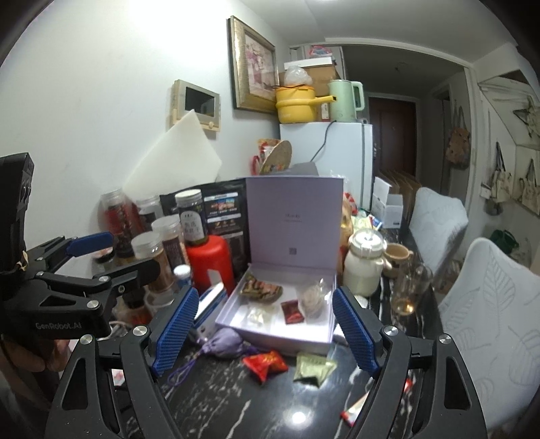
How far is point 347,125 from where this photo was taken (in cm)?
90.1

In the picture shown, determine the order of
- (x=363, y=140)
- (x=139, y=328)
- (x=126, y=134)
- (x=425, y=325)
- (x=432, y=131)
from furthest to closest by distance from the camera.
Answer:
1. (x=432, y=131)
2. (x=363, y=140)
3. (x=126, y=134)
4. (x=425, y=325)
5. (x=139, y=328)

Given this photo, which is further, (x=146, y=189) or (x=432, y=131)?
(x=432, y=131)

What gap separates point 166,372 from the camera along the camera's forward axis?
0.966 feet

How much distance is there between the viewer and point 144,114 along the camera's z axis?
41.9cm

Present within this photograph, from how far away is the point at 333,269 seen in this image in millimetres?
483

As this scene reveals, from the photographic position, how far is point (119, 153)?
0.39 m

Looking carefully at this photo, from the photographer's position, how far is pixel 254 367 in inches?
11.55

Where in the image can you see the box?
(270, 333)

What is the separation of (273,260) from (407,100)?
12.608ft

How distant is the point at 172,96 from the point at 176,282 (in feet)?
1.73

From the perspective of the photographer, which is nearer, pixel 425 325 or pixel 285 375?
pixel 285 375

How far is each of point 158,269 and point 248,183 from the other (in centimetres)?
36.4

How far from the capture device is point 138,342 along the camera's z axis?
0.06 meters

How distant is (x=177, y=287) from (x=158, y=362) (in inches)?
13.72

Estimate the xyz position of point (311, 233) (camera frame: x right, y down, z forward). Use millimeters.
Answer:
(103, 6, 469)

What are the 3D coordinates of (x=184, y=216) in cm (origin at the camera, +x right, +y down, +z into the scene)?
(-16.9, -2.9, 40.7)

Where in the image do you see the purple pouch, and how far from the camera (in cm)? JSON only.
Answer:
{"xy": [224, 343], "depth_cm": 33.0}

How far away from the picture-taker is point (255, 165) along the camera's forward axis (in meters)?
1.00
